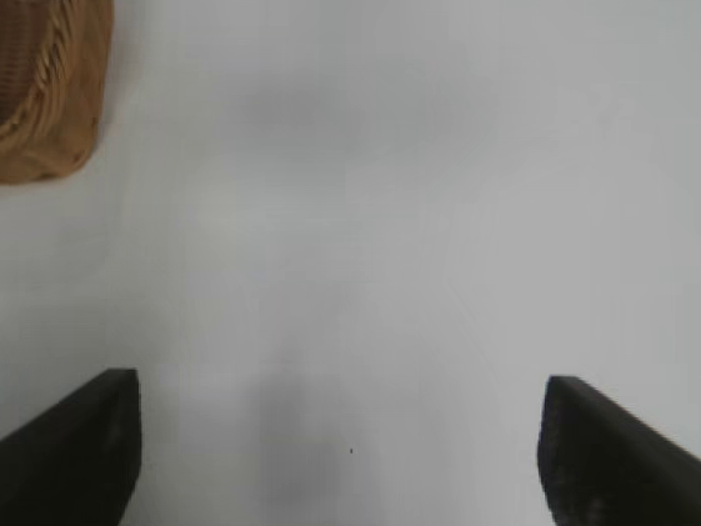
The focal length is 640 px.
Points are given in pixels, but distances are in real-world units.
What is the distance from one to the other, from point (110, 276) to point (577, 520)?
0.292 m

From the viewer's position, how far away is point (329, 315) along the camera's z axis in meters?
0.333

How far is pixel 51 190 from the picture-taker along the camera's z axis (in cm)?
36.5

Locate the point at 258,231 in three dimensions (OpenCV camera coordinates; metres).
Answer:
(-0.051, -0.017, 0.353)

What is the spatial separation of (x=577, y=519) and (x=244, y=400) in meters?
0.228

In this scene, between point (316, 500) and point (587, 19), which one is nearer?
point (316, 500)

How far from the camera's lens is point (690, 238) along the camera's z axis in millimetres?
344

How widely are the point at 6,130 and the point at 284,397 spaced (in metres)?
0.175

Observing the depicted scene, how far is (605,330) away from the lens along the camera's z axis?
32.5cm

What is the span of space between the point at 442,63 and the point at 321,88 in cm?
7.6

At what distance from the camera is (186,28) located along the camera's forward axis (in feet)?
1.336

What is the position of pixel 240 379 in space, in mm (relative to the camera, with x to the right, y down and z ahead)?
(-55, 58, 321)

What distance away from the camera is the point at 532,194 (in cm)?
35.7

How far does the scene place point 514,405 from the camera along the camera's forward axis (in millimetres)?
312

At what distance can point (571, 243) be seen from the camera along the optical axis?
0.345 m

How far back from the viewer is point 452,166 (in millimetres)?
365

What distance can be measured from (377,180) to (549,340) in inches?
4.97

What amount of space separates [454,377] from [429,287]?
1.91 inches

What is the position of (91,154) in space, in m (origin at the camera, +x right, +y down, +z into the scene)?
(-0.151, -0.064, 0.374)
